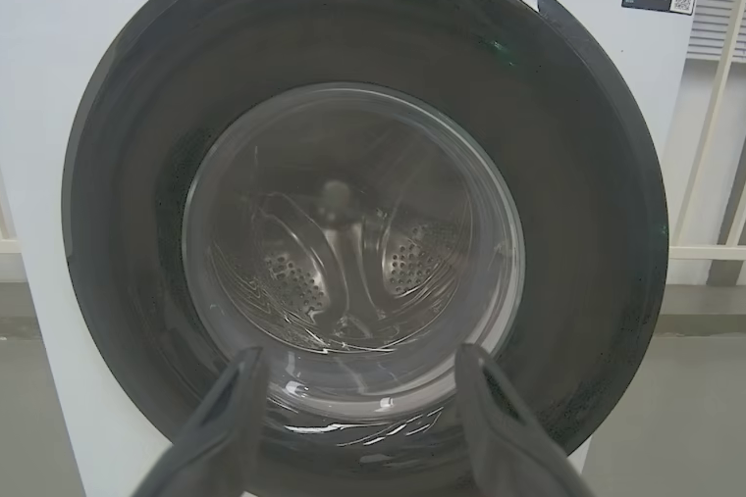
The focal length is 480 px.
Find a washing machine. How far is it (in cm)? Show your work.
Location: (327, 129)
Opposite edges: (24, 261), (666, 261)
Apparent size = 666 - 24 = 642 px
True size ≈ 55.0 cm
Distance = focal length * true size / apparent size = 480 * 55.0 / 642 = 41.1 cm
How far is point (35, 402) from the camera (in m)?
0.971
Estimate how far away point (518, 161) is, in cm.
39.2
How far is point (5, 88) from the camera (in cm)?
38.0
